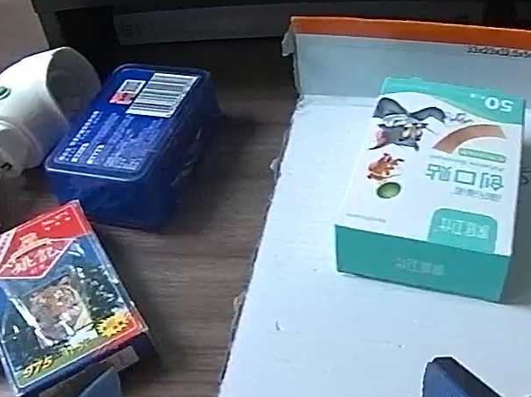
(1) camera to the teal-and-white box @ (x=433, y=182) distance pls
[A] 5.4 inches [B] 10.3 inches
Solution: B
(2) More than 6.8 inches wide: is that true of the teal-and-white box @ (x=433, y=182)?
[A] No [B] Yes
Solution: A
